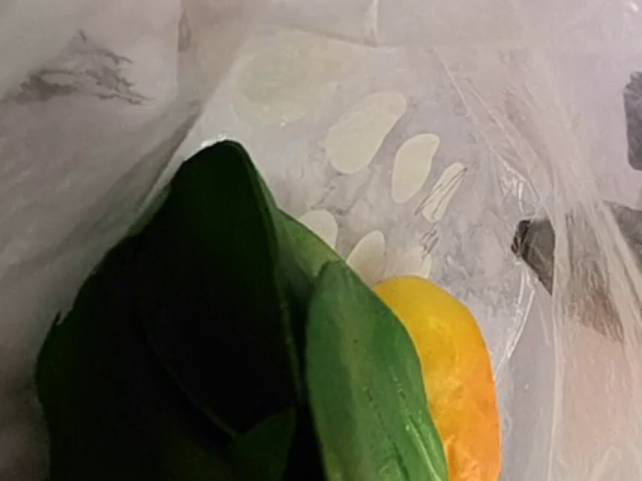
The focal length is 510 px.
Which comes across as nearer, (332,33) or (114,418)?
(114,418)

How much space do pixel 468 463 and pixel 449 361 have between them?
40 millimetres

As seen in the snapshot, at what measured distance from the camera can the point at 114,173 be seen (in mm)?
97

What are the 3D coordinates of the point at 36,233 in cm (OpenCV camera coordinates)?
(-5.1, -0.1, 8.2)

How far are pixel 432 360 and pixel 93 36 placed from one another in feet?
0.464

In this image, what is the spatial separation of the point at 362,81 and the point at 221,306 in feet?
0.458

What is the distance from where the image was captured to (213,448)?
0.276 ft

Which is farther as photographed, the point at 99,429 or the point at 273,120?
the point at 273,120

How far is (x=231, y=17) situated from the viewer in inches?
5.11

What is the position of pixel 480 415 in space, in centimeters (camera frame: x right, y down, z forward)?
(6.0, 6.6, 17.7)

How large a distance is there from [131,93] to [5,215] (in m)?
0.039

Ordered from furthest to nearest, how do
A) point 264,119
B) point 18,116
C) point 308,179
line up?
1. point 308,179
2. point 264,119
3. point 18,116

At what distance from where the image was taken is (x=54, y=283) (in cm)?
8.5

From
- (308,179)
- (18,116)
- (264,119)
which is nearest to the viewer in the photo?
(18,116)

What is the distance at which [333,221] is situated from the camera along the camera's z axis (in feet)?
0.605

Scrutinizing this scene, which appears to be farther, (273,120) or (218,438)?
(273,120)

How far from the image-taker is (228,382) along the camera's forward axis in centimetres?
9.0

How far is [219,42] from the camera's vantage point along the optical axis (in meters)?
0.126

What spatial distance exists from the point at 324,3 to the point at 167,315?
0.442 feet

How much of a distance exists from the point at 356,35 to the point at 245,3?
0.257ft

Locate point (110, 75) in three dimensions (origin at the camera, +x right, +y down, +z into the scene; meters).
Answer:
(-0.044, -0.034, 0.096)

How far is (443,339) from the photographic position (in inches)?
6.84

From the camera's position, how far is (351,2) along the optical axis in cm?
19.9
